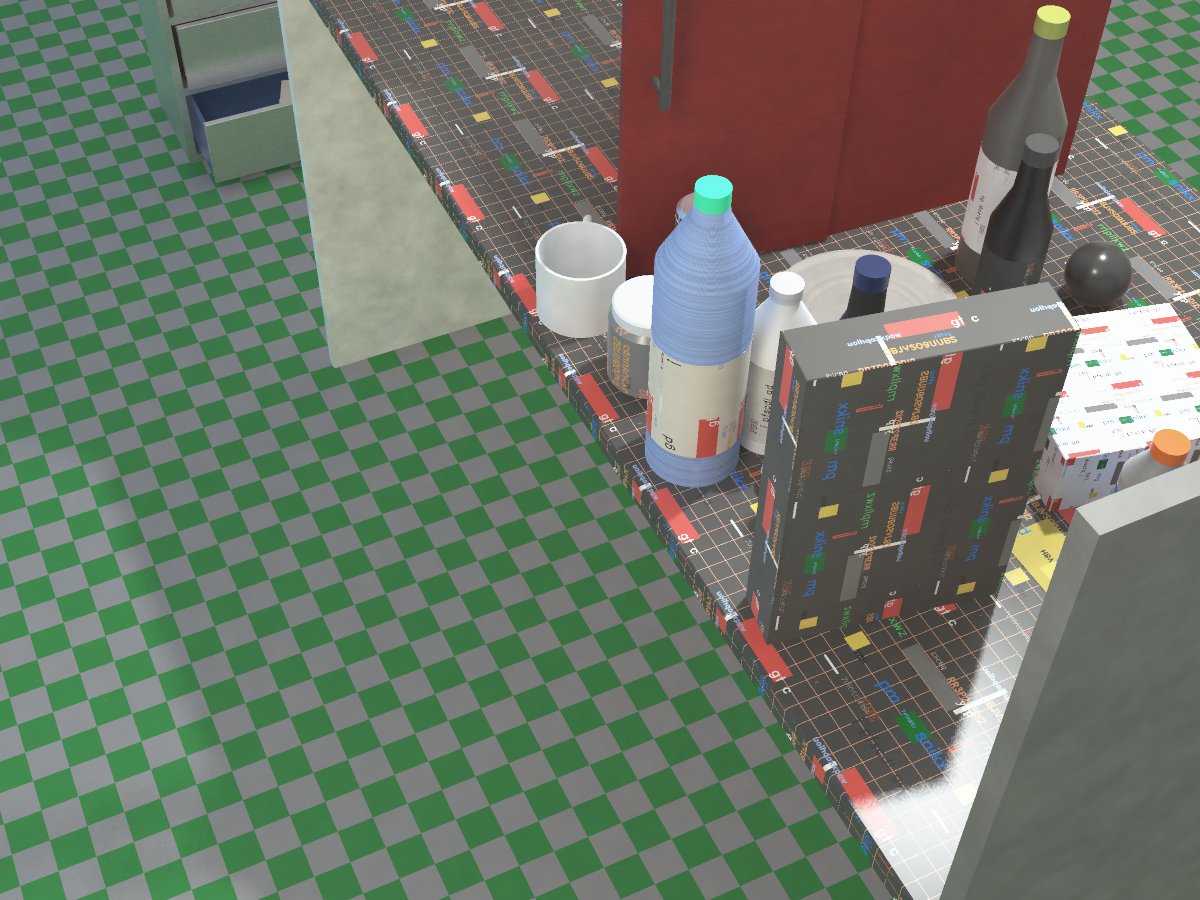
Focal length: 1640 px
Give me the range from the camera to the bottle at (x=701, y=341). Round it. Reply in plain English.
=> It's roughly 1.4 m from the lens.
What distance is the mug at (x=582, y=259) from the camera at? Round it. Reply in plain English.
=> Depth: 1.7 m.
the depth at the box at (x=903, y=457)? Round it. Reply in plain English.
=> That's 1.2 m.
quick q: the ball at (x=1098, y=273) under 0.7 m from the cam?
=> nope
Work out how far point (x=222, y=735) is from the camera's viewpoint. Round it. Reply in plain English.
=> Roughly 2.2 m from the viewpoint.
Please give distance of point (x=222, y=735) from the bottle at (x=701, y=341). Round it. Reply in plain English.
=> I get 1.1 m.
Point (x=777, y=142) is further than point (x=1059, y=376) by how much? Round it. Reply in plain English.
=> Just about 0.4 m.
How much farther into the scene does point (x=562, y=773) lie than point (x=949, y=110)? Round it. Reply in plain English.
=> It's 0.5 m deeper.
